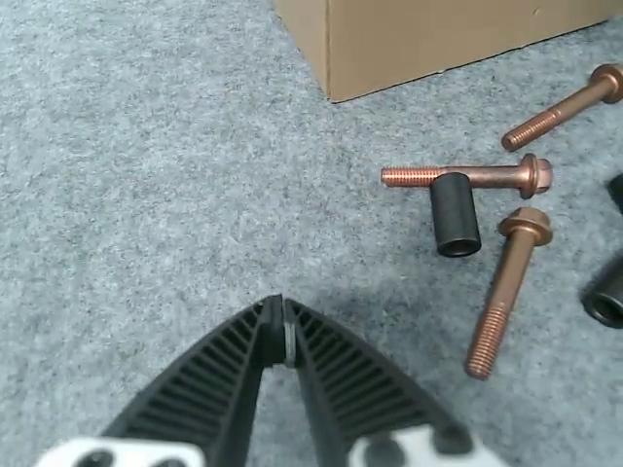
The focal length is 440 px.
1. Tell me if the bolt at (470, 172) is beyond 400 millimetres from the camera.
no
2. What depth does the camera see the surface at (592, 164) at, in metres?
0.187 metres
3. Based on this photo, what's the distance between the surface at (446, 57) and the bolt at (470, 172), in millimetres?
62 millimetres
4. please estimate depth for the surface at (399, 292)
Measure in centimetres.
16.7 centimetres
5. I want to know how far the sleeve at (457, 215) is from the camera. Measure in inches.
6.5 inches
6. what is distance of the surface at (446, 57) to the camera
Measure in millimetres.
206 millimetres
